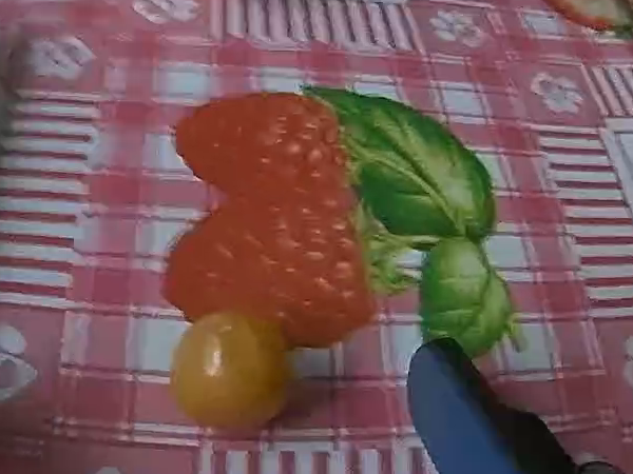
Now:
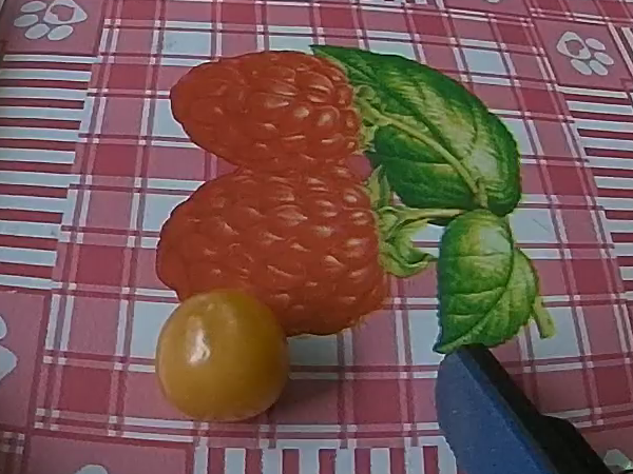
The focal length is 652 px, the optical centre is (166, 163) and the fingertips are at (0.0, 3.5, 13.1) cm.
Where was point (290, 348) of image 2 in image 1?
[289, 361]
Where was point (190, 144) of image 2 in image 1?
[191, 177]
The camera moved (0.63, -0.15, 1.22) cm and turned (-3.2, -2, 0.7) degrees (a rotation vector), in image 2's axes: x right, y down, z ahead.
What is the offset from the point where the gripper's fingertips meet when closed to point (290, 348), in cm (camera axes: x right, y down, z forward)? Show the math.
Match in image 1: (289, 361)
Lens distortion: small
Without the rotation = (289, 361) rotated by (3.2, 2, -0.7) degrees = (313, 321)
Shift in y = 321 - 348 = -27 px
Pixels from centre = 321 - 163 = 158 px
Depth = (focal length * move down - pixels from centre * move ahead) / shift = (652 * (-0.15) - 158 * 1.22) / (-27) = (-97.8 - 192.76) / (-27) = -290.56 / (-27) = 10.8 cm
Right of the camera = (x - centre x) * depth / focal length = (290 - 166) * 10.8 / 652 = 2.1 cm
Down from the camera = (y - centre y) * depth / focal length = (348 - 163) * 10.8 / 652 = 3.1 cm
Offset = (right, down, depth) - fingertips = (2.1, 3.1, 10.8) - (0.0, 3.5, 13.1) = (2.1, -0.4, -2.3) cm
Is that point where the fingertips would close? maybe
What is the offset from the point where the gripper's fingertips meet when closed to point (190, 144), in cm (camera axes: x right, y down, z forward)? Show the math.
Match in image 1: (191, 177)
Lens distortion: small
Without the rotation = (191, 177) rotated by (3.2, 2, -0.7) degrees = (214, 140)
Shift in x = 214 - 190 = 24 px
Pixels from centre = 214 - 166 = 48 px
Depth = (focal length * move right - pixels from centre * move ahead) / shift = (652 * 0.63 - 48 * 1.22) / 24 = (410.76 - 58.56) / 24 = 352.2 / 24 = 14.7 cm
Right of the camera = (x - centre x) * depth / focal length = (190 - 166) * 14.7 / 652 = 0.5 cm
Down from the camera = (y - centre y) * depth / focal length = (144 - 163) * 14.7 / 652 = -0.4 cm
Offset = (right, down, depth) - fingertips = (0.5, -0.4, 14.7) - (0.0, 3.5, 13.1) = (0.5, -3.9, 1.6) cm
Is that point where the fingertips would close? no
